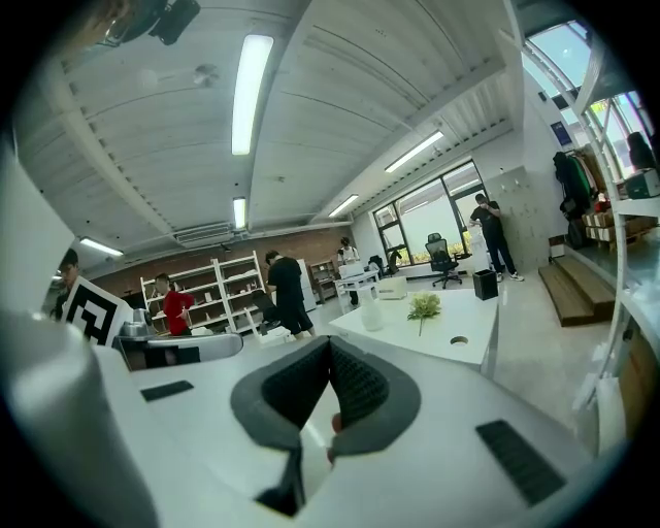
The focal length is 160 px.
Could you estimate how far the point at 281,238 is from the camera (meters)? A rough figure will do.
4.64 m

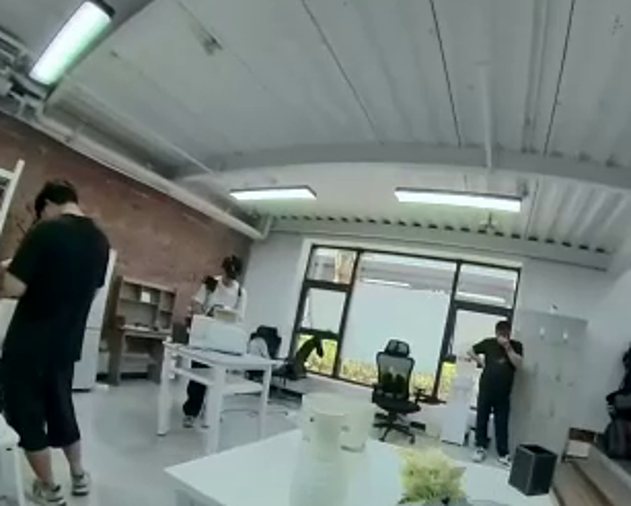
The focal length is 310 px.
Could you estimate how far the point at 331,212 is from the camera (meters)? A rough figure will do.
4.98 m

